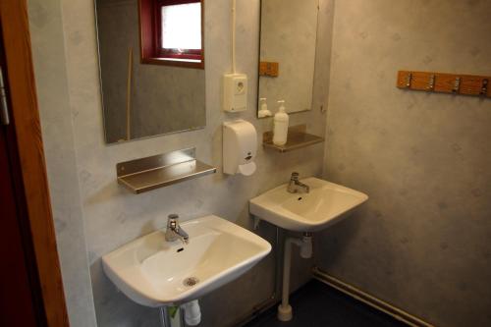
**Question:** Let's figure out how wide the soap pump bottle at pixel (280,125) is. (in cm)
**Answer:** It measures about 6.1 cm.

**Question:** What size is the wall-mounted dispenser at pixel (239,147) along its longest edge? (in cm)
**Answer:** It's about 24.0 cm long.

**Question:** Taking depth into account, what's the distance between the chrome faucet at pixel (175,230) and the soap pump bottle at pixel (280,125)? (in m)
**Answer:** Around 0.763 m, point to point.

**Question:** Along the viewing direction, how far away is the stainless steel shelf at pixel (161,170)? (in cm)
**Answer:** Around 236.0 cm.

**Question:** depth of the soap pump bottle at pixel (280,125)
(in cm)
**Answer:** 275.2 cm or so.

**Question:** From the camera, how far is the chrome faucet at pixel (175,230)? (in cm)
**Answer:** Maybe 233.8 cm.

